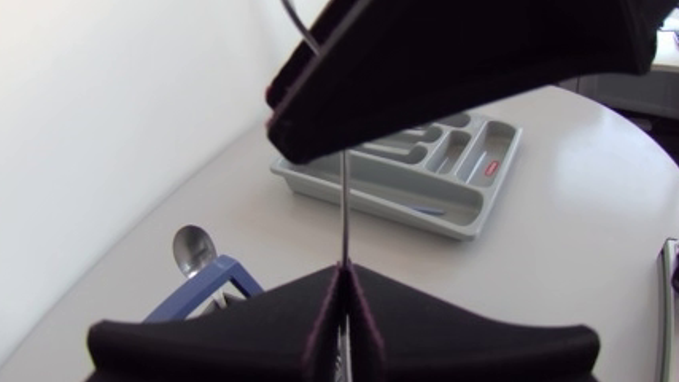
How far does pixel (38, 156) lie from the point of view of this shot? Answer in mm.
486mm
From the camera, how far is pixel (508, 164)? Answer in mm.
514mm
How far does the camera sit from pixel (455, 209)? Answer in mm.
504mm
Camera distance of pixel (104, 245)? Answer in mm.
630mm
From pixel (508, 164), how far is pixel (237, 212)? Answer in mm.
464mm
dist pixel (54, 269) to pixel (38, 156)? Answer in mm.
222mm
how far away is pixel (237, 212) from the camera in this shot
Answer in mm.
630mm
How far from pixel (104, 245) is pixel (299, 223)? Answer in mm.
435mm
